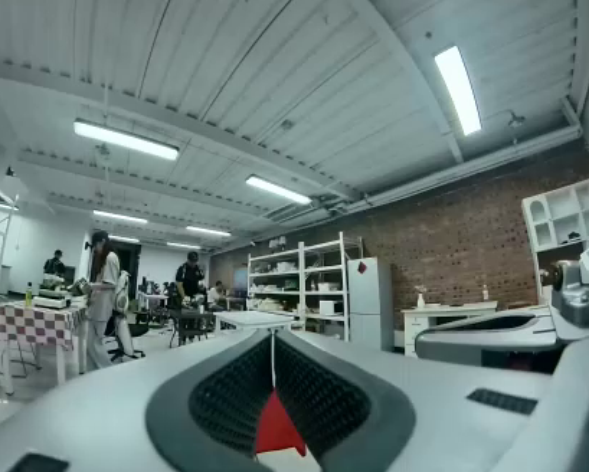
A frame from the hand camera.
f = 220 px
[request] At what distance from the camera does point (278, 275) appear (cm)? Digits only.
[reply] 565.3
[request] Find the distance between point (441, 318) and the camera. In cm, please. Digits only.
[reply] 299.9
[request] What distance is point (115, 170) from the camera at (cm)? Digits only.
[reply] 311.3
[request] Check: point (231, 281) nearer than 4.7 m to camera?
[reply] No.
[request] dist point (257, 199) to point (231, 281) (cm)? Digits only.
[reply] 307.8
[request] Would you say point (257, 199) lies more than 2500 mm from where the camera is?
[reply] Yes.
